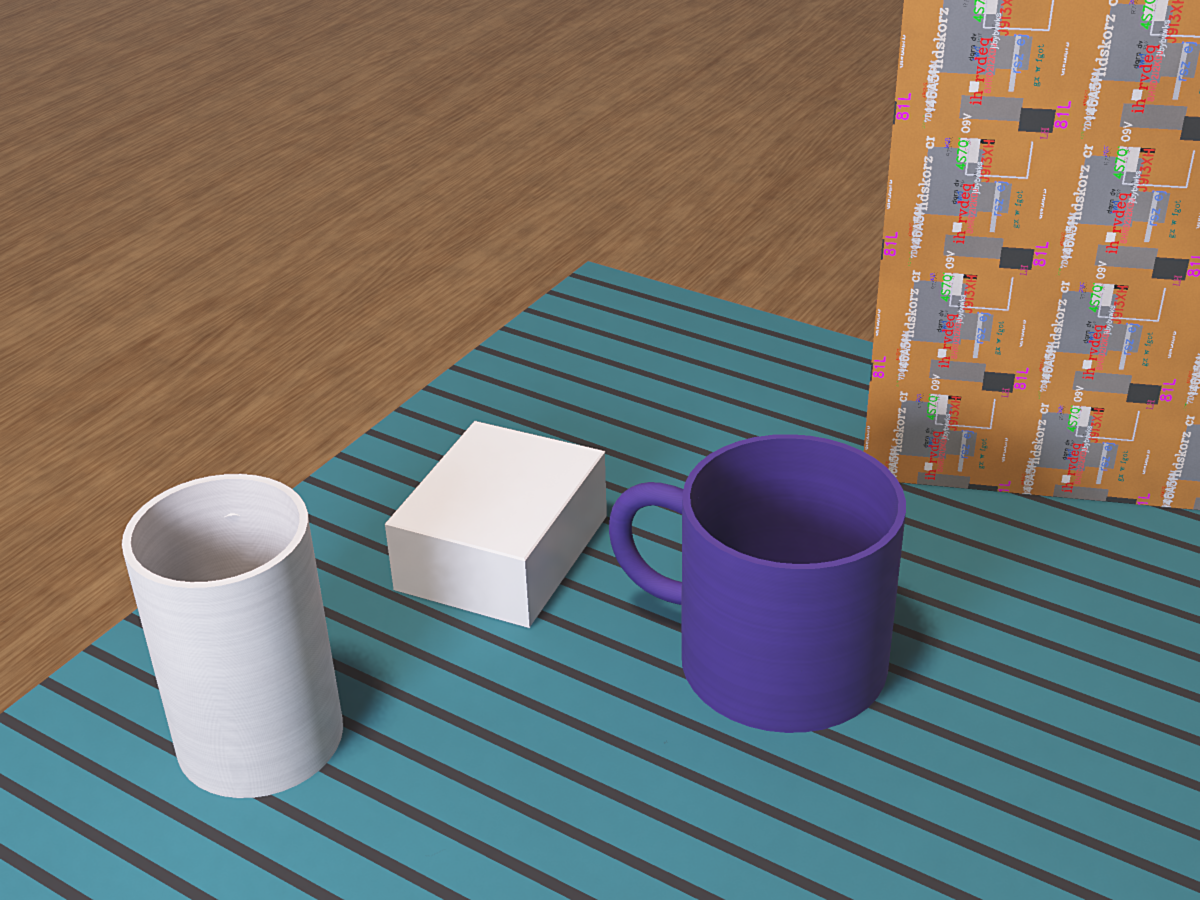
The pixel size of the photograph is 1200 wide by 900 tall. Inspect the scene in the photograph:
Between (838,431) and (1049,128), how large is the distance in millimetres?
209

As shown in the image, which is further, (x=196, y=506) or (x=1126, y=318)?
(x=1126, y=318)

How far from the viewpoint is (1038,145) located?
65.3 cm

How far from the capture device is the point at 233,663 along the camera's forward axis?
0.57m

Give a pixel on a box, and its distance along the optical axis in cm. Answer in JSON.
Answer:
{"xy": [498, 522], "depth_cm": 68.5}

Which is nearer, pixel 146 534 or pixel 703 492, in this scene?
pixel 146 534

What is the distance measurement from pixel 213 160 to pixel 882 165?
1361 mm

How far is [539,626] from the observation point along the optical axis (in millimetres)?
687

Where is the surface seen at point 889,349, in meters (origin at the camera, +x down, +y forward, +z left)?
(-0.047, 0.723, -0.135)

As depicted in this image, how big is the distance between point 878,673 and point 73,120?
10.259ft

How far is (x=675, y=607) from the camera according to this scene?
27.38 inches

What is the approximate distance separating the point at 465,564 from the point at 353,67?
10.166 feet

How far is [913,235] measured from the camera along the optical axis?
27.08 inches

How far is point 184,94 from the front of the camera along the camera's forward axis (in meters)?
3.48

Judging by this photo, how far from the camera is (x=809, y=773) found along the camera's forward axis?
0.61 m

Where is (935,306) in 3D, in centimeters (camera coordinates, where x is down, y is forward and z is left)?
(-6.5, 70.6, -15.2)

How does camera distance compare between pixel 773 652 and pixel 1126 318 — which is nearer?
pixel 773 652

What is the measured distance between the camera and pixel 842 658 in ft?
2.01
